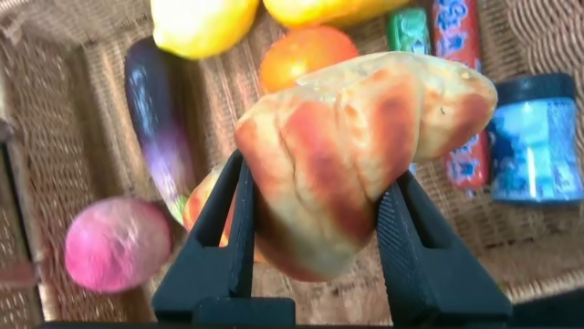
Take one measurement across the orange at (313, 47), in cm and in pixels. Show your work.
True size ≈ 6.2 cm
Opposite edges: (260, 73), (344, 33)
Size in the image = √((344 − 260)² + (73 − 33)²) = 93 px
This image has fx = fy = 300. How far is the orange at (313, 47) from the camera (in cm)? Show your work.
Distance from the camera = focal length × true size ÷ size in the image = 300 × 6.2 ÷ 93 = 20.0 cm
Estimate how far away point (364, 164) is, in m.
0.088
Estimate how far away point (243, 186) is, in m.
0.096
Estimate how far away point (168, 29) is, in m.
0.214
